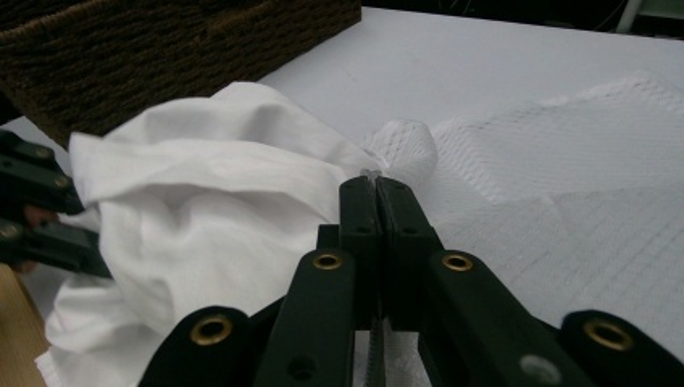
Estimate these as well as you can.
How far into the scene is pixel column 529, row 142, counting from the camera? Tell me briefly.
From the viewpoint of this photo, pixel column 529, row 142 is 10.0 inches away.

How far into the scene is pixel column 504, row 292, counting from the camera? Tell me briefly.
From the viewpoint of this photo, pixel column 504, row 292 is 2.5 inches away.

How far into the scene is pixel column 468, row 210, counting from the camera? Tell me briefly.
From the viewpoint of this photo, pixel column 468, row 210 is 8.6 inches away.

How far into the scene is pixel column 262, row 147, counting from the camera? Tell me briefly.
From the viewpoint of this photo, pixel column 262, row 147 is 6.2 inches away.

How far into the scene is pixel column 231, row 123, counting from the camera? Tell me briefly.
From the viewpoint of this photo, pixel column 231, row 123 is 6.7 inches away.

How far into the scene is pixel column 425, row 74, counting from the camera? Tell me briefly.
From the viewpoint of this photo, pixel column 425, row 74 is 13.6 inches away.

